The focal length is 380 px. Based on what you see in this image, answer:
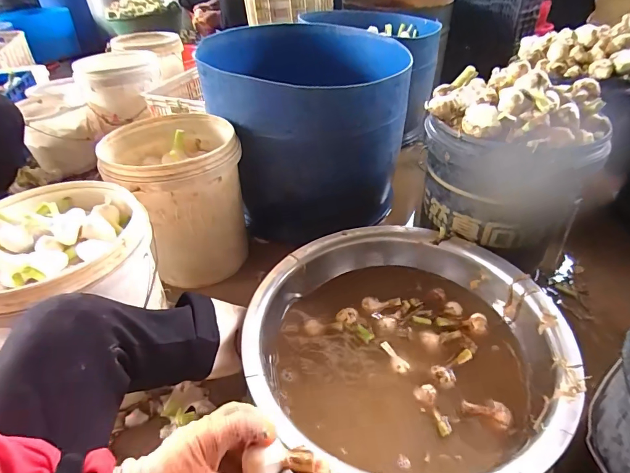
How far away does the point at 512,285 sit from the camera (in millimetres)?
771

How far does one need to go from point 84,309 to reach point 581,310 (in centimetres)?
105.7

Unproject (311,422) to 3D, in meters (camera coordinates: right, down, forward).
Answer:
(-0.005, 0.318, 0.654)

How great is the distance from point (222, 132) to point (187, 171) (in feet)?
0.810

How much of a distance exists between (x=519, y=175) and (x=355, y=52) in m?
0.833

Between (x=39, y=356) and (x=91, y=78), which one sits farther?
(x=91, y=78)

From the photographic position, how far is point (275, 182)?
1090 millimetres

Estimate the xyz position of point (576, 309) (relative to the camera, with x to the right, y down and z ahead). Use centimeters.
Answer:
(64.9, 18.0, 94.8)

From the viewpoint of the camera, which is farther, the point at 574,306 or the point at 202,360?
the point at 574,306

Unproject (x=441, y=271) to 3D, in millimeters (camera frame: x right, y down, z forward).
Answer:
(296, 81, 894)

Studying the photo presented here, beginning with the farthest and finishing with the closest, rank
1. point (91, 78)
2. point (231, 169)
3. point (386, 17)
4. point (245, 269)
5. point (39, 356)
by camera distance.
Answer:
point (386, 17) → point (91, 78) → point (245, 269) → point (231, 169) → point (39, 356)

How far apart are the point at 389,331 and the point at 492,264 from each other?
262mm

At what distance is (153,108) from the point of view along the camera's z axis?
148.5 cm

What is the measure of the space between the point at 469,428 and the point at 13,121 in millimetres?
1325

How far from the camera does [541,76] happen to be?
0.745m

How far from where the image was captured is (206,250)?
3.044ft

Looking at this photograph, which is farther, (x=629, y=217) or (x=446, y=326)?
(x=629, y=217)

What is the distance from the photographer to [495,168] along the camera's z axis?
2.590 ft

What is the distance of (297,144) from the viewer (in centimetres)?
100.8

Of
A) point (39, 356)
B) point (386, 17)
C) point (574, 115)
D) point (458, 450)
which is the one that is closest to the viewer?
point (39, 356)

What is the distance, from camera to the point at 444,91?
0.904 meters

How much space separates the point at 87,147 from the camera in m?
1.499

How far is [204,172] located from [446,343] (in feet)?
2.046
